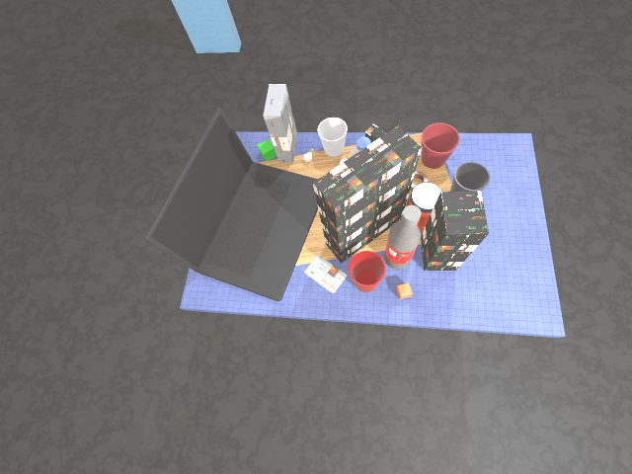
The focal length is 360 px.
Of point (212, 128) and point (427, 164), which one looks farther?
point (427, 164)

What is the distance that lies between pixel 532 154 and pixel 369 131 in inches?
16.22

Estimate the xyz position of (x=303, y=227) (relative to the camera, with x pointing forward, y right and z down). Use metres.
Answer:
(0.856, -0.030, -0.023)

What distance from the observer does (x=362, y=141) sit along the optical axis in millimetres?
761

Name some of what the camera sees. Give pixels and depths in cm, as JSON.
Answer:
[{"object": "box", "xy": [453, 230], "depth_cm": 60.3}, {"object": "bottle", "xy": [403, 239], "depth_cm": 66.1}]

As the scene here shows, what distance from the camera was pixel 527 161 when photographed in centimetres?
87.5

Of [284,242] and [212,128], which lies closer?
[212,128]

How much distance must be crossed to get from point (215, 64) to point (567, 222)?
2200 mm

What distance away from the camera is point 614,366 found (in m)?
1.424

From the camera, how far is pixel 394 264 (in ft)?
2.546

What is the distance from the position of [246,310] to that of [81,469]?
133.2cm

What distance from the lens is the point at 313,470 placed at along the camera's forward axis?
1.396 m

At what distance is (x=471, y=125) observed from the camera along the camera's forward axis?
75.73 inches

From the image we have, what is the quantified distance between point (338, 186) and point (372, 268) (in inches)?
10.64

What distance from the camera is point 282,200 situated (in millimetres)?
889

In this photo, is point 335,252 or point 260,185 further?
point 260,185

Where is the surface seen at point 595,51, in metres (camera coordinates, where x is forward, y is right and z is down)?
(2.026, 1.597, -1.056)

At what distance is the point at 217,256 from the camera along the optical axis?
85.0 centimetres
